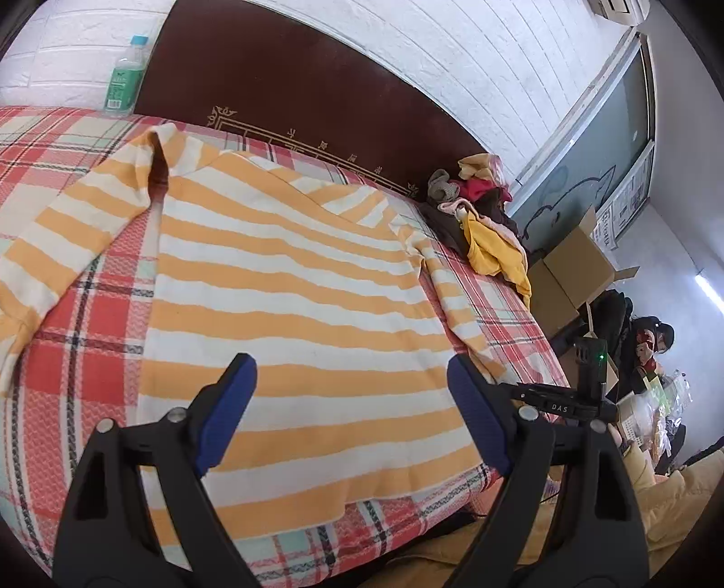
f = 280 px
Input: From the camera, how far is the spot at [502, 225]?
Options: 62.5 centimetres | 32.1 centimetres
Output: 62.5 centimetres
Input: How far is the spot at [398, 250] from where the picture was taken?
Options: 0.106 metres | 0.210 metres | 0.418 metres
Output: 0.418 metres
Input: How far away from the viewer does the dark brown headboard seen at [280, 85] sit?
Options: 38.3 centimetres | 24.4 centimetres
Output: 38.3 centimetres
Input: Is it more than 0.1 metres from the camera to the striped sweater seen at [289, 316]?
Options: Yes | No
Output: Yes
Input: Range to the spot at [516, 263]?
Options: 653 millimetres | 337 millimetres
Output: 653 millimetres
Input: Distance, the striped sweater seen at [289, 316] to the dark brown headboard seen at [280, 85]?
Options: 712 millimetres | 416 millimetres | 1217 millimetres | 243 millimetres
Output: 416 millimetres
